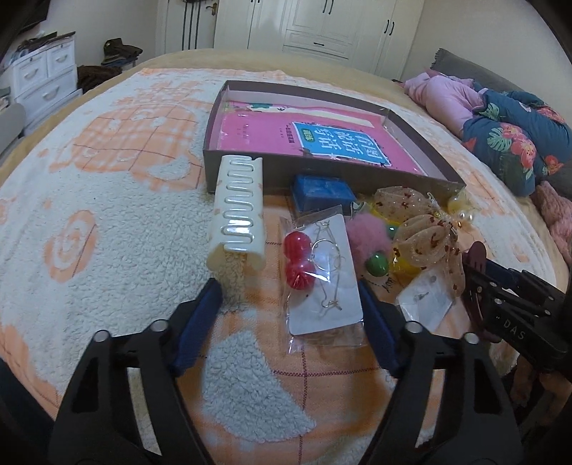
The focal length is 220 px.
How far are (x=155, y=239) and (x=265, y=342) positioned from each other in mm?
93

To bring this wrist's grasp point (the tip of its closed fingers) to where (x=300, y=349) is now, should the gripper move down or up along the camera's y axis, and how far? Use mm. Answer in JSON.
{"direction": "down", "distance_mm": 27}

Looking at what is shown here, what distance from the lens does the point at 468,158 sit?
1.375ft

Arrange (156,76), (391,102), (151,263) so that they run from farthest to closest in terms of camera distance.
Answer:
(391,102), (156,76), (151,263)

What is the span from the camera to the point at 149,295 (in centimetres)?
10.1

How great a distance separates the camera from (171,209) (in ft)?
0.474

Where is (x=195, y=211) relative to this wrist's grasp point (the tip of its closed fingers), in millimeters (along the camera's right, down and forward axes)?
(-63, -46, 16)

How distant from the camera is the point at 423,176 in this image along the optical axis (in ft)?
0.603

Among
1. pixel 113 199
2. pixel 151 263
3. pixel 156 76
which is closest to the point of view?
pixel 151 263

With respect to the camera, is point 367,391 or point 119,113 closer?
point 367,391

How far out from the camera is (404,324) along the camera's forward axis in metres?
0.074

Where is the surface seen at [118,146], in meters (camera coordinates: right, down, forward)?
(-0.195, -0.095, 0.189)

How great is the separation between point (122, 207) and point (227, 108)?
0.718 feet

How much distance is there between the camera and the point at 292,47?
189.5 centimetres

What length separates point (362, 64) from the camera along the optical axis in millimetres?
2050

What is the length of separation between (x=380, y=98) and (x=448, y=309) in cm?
68.9

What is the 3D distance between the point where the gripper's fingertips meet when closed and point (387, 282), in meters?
0.070

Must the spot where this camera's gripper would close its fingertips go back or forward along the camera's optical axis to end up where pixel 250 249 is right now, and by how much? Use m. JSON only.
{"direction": "back", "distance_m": 0.033}

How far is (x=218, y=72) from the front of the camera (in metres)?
0.459

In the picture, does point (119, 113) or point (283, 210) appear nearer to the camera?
point (283, 210)

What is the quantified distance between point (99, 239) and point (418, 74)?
310.2 centimetres

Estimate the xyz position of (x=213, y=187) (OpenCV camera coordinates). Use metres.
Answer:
(-0.056, -0.031, 0.163)

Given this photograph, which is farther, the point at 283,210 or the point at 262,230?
the point at 283,210

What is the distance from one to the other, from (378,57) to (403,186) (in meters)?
2.912

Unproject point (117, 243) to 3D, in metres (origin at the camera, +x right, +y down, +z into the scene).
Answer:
(-0.113, 0.010, 0.116)

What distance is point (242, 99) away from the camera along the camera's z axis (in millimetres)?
302

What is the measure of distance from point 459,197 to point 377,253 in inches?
7.39
